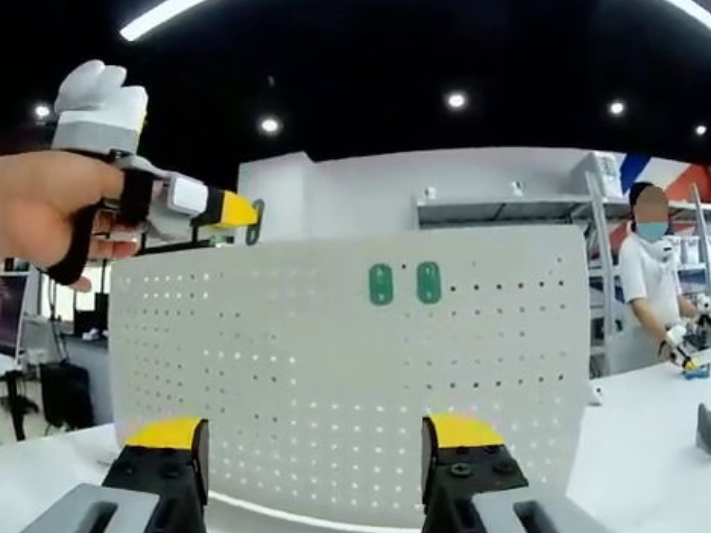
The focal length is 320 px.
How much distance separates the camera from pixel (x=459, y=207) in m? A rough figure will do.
2.3
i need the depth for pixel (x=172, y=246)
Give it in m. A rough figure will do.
3.9
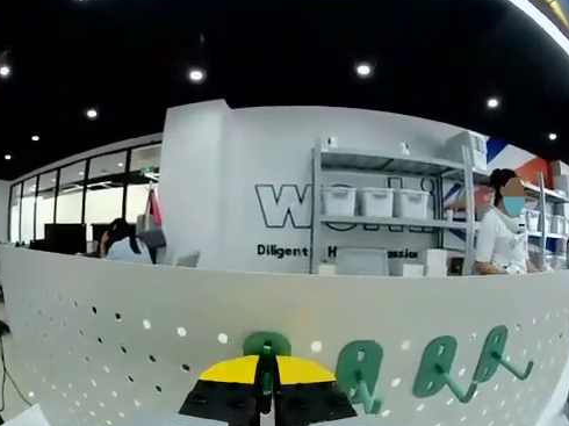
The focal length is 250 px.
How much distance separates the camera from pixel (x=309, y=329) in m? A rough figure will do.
0.1
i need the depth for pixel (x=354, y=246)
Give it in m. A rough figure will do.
2.5
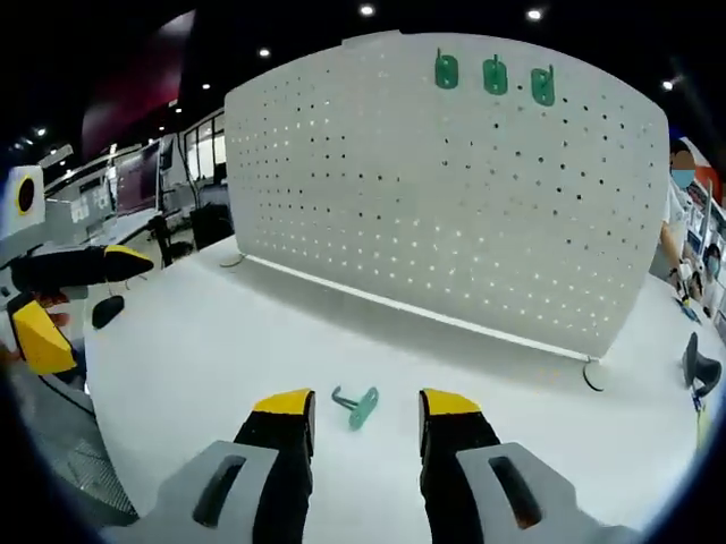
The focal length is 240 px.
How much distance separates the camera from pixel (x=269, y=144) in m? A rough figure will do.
0.3
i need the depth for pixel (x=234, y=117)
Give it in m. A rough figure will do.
0.3
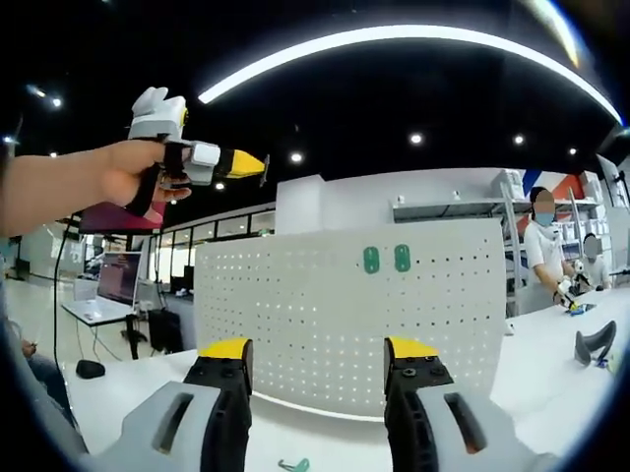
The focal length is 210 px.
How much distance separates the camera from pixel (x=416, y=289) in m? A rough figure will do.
0.3
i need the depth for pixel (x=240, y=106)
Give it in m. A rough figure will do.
2.2
